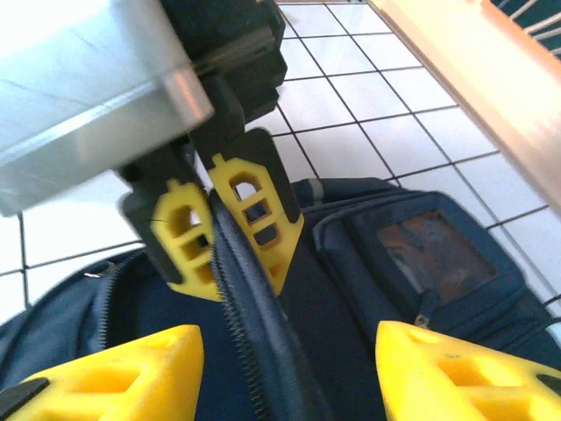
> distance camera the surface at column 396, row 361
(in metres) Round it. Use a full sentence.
The surface at column 396, row 361 has a depth from the camera of 0.08 metres.
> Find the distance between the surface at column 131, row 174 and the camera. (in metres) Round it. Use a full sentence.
The camera sees the surface at column 131, row 174 at a depth of 0.12 metres.
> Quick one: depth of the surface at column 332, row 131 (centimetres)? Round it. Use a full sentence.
From the viewpoint of this photo, the surface at column 332, row 131 is 46 centimetres away.
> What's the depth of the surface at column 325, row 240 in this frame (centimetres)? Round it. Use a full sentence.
From where the picture was taken, the surface at column 325, row 240 is about 27 centimetres away.
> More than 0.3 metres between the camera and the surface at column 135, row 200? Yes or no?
No
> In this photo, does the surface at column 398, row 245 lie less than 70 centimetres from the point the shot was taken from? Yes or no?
Yes
